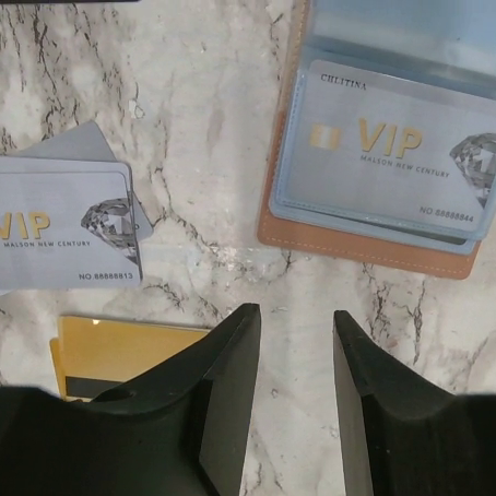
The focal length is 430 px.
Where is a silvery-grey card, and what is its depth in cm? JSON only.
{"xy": [35, 229], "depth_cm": 19.0}
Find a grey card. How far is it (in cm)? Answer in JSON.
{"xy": [83, 142], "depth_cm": 18.0}
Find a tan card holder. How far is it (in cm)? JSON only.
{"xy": [275, 232], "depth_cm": 19.8}
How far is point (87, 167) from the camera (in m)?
0.183
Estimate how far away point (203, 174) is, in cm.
18.8
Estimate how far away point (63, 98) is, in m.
0.174
